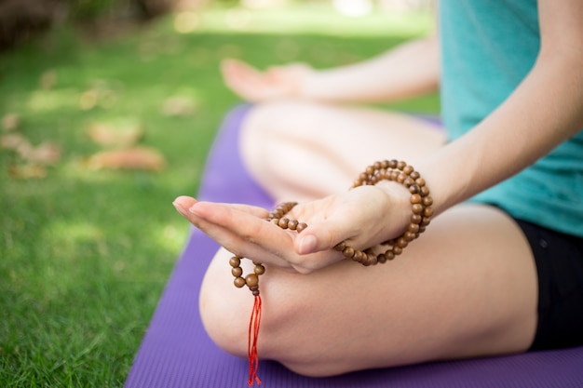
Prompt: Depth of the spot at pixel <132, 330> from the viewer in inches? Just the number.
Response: 31.8

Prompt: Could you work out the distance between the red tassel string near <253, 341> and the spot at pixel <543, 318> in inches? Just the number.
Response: 9.4

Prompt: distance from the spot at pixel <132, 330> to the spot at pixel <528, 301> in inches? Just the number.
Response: 13.8

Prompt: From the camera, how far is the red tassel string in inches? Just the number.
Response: 25.9

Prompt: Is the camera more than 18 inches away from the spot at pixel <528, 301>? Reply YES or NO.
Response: YES

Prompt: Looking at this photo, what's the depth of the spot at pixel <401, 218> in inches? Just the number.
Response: 24.8

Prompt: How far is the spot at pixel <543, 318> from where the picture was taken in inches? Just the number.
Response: 28.3

